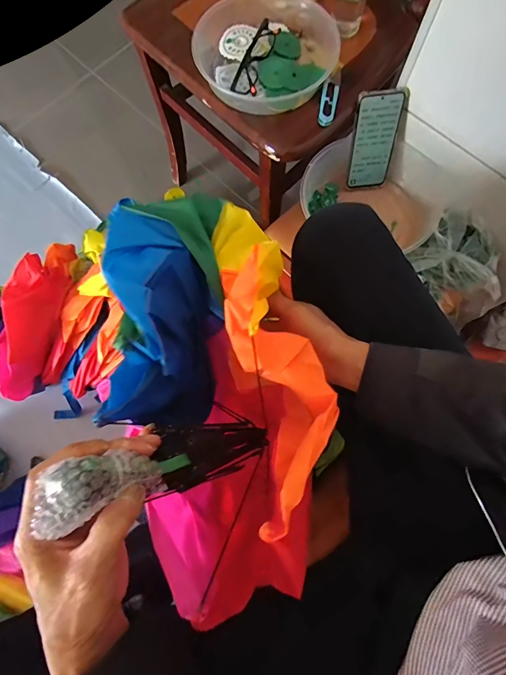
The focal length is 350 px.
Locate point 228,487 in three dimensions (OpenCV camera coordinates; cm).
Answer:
(-3.6, 21.8, 50.1)

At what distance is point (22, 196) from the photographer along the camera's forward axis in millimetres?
1008

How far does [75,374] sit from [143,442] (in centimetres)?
53.6

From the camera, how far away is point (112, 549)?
236 millimetres

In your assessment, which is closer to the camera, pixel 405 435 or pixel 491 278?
pixel 405 435

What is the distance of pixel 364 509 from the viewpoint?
0.398 metres

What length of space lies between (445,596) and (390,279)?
0.336 meters

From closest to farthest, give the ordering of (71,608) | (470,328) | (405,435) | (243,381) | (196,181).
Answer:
(71,608), (405,435), (243,381), (470,328), (196,181)

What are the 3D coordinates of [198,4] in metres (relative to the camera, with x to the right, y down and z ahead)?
(-0.096, -0.588, 0.609)

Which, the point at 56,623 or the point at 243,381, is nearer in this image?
the point at 56,623

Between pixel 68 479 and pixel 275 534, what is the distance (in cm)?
15.1

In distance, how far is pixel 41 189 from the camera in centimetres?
100.3

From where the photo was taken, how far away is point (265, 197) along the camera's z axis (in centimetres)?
69.6

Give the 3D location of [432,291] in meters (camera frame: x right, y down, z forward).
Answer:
(0.322, -0.083, 0.621)

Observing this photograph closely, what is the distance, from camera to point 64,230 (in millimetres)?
1000

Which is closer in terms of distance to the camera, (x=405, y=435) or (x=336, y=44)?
(x=405, y=435)

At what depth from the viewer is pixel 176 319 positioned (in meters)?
0.393

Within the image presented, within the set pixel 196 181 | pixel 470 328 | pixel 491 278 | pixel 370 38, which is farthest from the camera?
pixel 196 181

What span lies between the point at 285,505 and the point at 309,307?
225 millimetres

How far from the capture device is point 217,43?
583 millimetres

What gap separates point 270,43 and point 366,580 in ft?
2.518

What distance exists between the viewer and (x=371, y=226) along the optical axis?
442mm

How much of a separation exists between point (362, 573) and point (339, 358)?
0.760 ft
